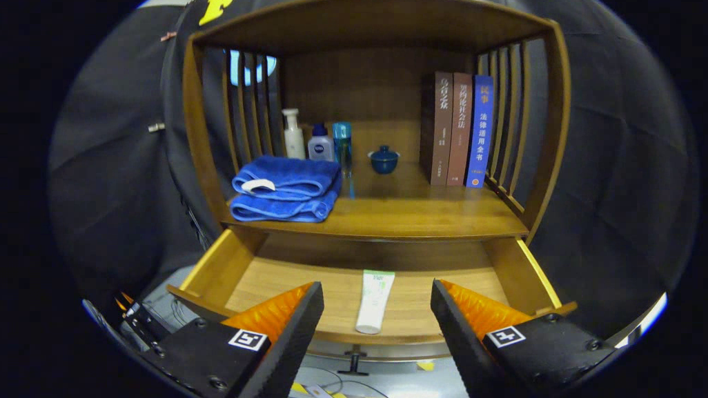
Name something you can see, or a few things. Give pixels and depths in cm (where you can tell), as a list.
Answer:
- white pump bottle (293,133): 48.5 cm
- tall clear blue bottle (343,143)
- small dark blue lidded cup (383,160): 49.8 cm
- drawer (406,305): 32.2 cm

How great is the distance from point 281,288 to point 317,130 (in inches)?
15.50

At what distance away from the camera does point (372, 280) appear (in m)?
0.366

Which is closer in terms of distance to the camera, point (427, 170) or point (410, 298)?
point (410, 298)

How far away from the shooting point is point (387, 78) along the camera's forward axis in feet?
1.634

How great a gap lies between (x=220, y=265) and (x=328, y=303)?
20.1cm

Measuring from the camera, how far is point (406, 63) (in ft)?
1.527

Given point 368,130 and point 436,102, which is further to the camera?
point 368,130

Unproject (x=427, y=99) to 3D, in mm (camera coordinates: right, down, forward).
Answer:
(159, -255, 439)

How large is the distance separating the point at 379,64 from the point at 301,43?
21.2 centimetres

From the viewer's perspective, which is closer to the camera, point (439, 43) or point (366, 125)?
point (439, 43)

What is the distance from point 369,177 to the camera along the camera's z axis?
519mm

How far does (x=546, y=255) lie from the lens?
0.674 meters

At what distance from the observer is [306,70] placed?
1.678 feet

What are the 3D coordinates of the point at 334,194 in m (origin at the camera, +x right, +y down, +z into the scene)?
(-0.037, -0.010, 0.416)

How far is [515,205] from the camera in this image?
0.328 metres

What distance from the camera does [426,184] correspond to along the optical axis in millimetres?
470

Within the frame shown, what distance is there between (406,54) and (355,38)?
0.523 feet
